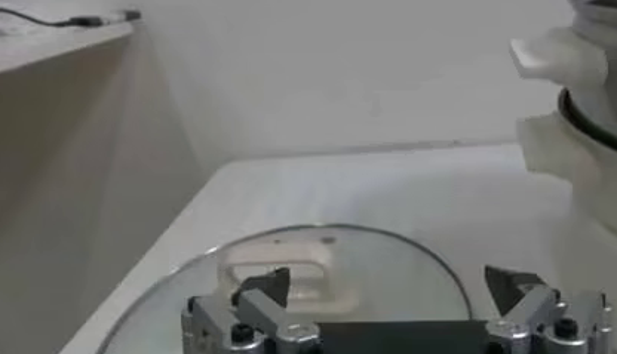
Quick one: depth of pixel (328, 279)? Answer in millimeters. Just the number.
358
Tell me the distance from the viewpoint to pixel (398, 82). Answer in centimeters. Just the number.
64.1
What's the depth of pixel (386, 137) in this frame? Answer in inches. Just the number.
26.6
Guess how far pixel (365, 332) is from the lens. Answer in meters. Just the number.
0.166
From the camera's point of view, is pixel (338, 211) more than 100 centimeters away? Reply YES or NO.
NO
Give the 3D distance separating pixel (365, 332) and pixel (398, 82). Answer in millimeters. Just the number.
517
